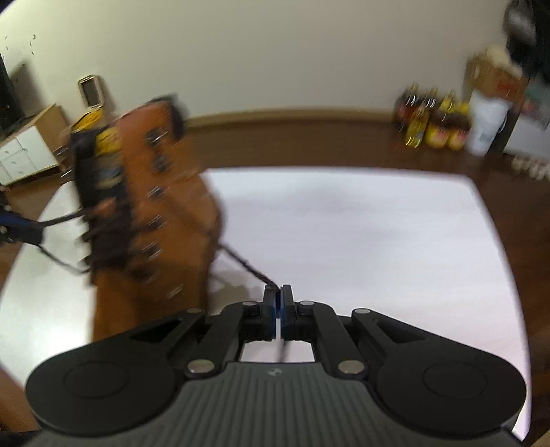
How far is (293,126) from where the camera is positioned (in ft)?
5.517

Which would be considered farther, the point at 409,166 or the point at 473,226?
the point at 409,166

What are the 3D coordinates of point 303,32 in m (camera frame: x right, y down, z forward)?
(0.168, -1.252, 1.200)

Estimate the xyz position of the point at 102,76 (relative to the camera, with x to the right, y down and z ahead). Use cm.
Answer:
(-130.6, -119.0, 129.2)

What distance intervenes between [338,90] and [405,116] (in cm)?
50.6

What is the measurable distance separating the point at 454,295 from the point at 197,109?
1934 millimetres

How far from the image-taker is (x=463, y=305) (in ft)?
0.756

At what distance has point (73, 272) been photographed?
29.7 centimetres

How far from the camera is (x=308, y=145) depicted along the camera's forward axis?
153.4 cm

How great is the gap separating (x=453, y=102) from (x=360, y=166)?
2.911ft

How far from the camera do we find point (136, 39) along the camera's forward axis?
3.681ft

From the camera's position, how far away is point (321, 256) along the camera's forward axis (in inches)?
11.62

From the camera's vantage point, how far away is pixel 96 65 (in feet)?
3.932

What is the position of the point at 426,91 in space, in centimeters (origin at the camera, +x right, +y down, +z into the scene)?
(106.8, -101.7, 136.6)

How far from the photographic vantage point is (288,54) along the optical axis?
1.337m

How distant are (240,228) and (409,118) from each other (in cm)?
169.2

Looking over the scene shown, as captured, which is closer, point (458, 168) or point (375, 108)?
point (458, 168)

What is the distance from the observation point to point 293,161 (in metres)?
1.451

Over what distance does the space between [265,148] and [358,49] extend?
0.930m

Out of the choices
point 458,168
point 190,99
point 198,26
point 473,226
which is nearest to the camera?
point 473,226

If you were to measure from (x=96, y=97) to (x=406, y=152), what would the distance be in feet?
7.626

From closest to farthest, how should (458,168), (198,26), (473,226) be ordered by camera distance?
1. (473,226)
2. (198,26)
3. (458,168)

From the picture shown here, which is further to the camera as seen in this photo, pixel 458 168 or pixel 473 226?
pixel 458 168
